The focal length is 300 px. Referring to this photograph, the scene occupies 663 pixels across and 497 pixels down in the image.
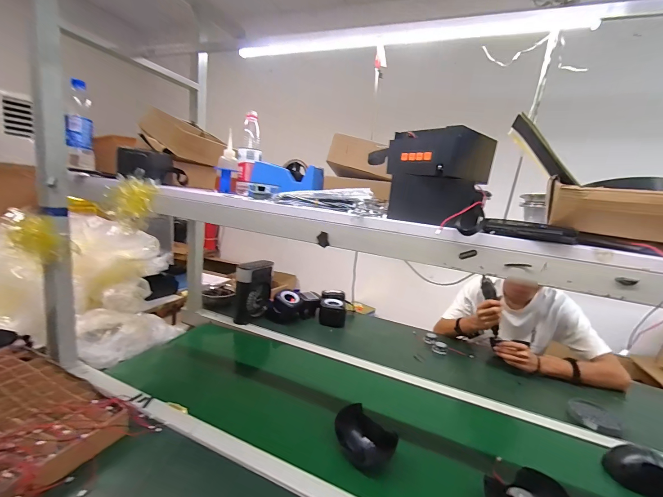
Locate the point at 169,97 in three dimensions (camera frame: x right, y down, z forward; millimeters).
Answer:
(-520, -486, 960)

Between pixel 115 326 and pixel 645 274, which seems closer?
pixel 645 274

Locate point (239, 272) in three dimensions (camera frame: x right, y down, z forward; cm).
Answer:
(-34.5, 8.8, 111.4)

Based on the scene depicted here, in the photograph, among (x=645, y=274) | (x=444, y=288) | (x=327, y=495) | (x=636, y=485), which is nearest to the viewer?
(x=645, y=274)

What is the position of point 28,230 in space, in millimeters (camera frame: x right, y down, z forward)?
(-734, -44, 724)

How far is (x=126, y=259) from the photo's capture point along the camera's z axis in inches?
47.81

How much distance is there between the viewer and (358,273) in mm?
2700

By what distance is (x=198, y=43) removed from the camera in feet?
3.149

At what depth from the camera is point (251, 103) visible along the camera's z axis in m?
1.189

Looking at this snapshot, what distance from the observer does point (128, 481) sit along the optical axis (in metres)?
0.534

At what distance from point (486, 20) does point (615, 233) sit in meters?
0.870

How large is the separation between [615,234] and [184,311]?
4.419 feet

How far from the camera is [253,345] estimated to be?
48.40 inches

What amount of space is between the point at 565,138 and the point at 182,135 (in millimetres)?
1266

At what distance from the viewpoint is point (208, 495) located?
47.7cm

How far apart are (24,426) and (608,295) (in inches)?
39.38

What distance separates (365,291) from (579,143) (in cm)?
192.7

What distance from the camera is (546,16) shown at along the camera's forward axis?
83.4 centimetres

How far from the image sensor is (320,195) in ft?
1.840

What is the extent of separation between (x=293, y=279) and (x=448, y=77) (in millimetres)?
2134

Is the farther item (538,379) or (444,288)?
(444,288)

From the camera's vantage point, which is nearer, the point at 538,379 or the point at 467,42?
the point at 467,42

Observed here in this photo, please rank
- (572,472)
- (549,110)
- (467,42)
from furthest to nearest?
(549,110) → (467,42) → (572,472)
